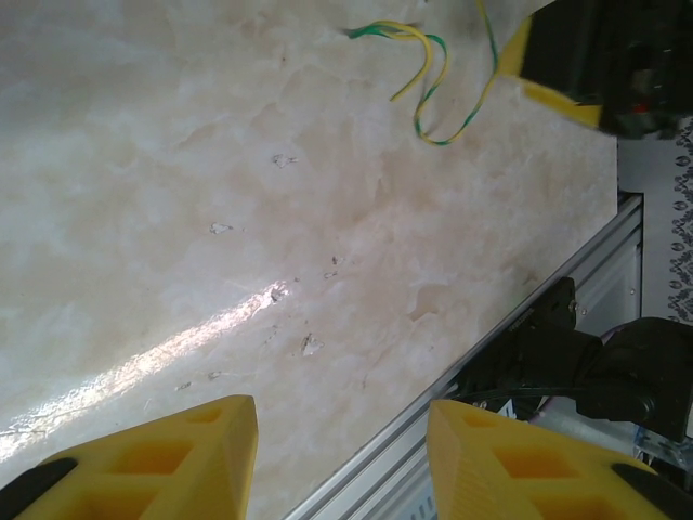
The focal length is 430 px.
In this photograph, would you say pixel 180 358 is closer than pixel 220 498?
No

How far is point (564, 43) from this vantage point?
0.759ft

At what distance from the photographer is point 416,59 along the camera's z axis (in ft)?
0.936

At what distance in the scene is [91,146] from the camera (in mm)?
181

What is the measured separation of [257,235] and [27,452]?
144mm

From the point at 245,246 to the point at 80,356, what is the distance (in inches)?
3.68

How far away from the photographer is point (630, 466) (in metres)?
0.064

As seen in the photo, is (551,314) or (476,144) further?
(551,314)

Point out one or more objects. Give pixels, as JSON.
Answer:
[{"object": "yellow-green cable", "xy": [431, 87]}]

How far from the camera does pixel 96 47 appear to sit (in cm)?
17.6

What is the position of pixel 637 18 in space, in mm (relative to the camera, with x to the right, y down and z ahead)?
(148, -122, 210)

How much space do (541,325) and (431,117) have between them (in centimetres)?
24.0

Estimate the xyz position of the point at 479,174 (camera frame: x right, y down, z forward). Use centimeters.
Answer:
(11.4, -7.3, 34.8)

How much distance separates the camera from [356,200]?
0.275 meters

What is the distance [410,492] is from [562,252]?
0.964ft

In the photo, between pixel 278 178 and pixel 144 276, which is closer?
pixel 144 276

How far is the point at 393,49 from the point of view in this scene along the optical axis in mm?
272

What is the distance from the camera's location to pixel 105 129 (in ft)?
0.601
